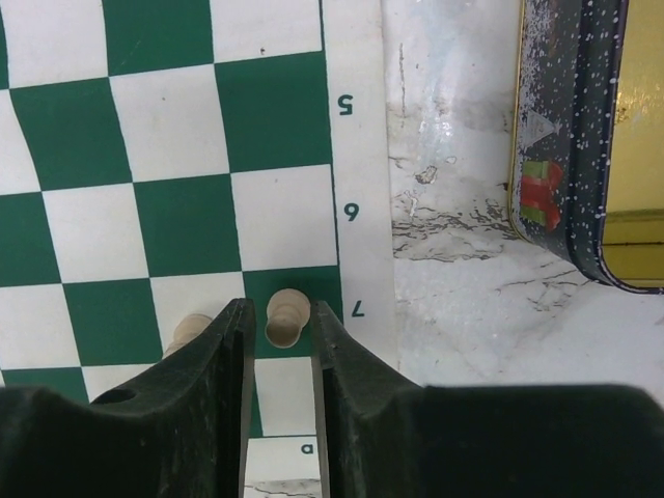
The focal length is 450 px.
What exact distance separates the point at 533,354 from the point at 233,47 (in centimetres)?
15.7

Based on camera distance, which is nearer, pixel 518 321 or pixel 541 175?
pixel 541 175

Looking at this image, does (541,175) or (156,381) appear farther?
(541,175)

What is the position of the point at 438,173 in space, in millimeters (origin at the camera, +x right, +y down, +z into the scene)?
(37, -26, 161)

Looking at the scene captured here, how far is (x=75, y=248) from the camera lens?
0.549 ft

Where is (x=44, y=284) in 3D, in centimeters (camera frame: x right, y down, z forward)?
(-11.5, 1.4, 17.1)

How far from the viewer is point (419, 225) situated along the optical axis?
0.17m

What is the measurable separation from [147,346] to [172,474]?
0.438 feet

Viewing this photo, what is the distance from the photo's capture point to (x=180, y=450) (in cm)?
5.5

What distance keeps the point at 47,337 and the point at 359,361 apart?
15.1 cm

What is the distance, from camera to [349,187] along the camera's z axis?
161 millimetres

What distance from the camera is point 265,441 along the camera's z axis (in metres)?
0.19

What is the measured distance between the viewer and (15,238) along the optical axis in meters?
0.17

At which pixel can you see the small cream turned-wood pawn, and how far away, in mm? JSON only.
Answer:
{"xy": [287, 320], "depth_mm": 147}

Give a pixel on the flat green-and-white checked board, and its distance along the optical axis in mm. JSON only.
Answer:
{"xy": [93, 228], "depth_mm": 165}

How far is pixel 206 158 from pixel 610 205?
0.463 feet

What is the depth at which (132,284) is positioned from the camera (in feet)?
0.56

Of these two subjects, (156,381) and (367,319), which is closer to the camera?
(156,381)

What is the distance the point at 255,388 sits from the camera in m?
0.18
